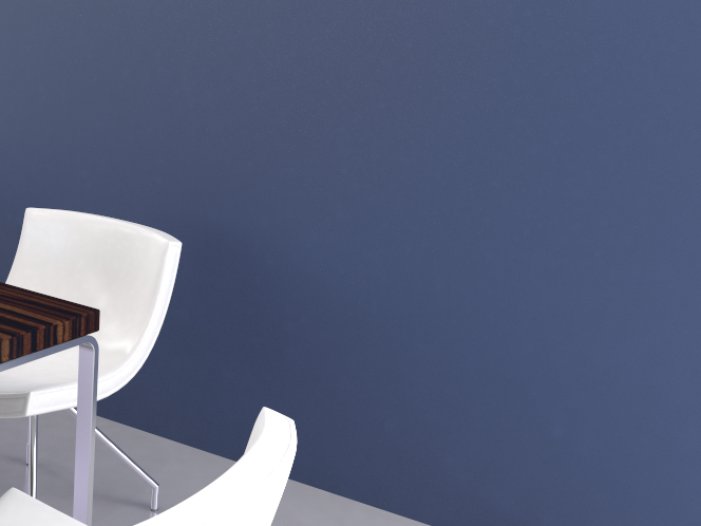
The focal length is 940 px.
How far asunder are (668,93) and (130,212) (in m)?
1.72

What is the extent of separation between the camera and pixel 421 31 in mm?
2536

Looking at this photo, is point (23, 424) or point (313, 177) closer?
point (313, 177)

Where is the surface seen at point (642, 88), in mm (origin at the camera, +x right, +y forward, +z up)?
(724, 2301, 433)

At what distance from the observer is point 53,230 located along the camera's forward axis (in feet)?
8.83

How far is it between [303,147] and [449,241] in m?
0.52

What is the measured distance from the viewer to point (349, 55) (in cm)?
264

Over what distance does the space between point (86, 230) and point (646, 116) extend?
60.9 inches

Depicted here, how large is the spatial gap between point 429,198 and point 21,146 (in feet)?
4.89

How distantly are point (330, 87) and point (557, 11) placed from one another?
2.22 ft

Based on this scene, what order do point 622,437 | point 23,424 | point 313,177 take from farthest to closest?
1. point 23,424
2. point 313,177
3. point 622,437

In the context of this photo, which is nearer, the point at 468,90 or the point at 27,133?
the point at 468,90

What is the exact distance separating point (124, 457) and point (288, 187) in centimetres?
90

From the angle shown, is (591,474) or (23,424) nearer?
(591,474)

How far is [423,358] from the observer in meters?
2.69

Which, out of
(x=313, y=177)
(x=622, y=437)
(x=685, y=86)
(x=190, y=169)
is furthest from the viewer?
(x=190, y=169)

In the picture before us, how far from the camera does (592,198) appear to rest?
240cm

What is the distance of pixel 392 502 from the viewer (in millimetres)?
2819

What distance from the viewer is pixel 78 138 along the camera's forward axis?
3.12m

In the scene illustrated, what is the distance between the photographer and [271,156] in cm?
281

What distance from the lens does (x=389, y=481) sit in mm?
2812

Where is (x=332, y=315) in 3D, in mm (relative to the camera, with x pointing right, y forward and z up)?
(-54, 2806, -157)

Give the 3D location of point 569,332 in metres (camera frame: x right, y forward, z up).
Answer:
(0.59, 2.48, -0.19)
